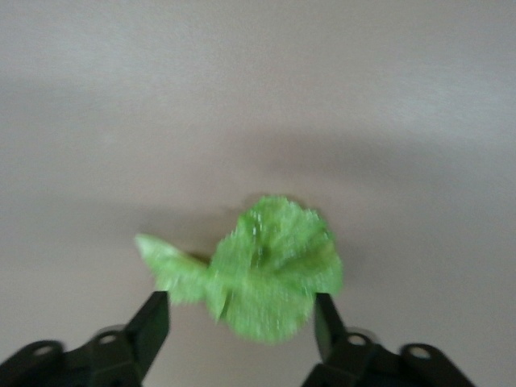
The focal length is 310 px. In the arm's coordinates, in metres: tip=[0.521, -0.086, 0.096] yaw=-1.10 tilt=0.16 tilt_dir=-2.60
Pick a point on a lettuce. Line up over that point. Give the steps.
Lettuce: at (262, 270)
Spot straight below the gripper: (245, 249)
Error right in the picture ≈ 0.013 m
Error up in the picture ≈ -0.020 m
Picture right, in the arm's axes = (cos(yaw), sin(yaw)) = (cos(-1.10), sin(-1.10)) = (0.454, -0.891)
Picture up, in the arm's axes = (-sin(yaw), cos(yaw)) = (0.891, 0.454)
Move = error right × picture right + error up × picture up = 0.013 × (0.454, -0.891) + (-0.020) × (0.891, 0.454) = (-0.012, -0.021) m
New position = tip + move = (0.521, -0.086) + (-0.012, -0.021) = (0.509, -0.107) m
Length of the move = √((-0.012)² + (-0.021)²) = 0.024 m
Lined up to begin with (within 0.02 m)? 0.024 ≥ 0.02, so no
